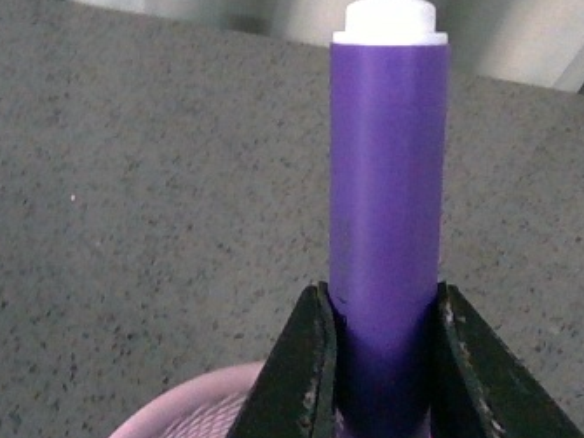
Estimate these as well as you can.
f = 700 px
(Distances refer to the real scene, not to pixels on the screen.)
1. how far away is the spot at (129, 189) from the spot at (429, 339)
around 0.230 metres
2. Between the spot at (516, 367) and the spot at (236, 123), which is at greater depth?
the spot at (236, 123)
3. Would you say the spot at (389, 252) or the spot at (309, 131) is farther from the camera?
the spot at (309, 131)
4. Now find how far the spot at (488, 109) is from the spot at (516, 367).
around 0.357 metres
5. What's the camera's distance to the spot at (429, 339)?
around 0.091 metres
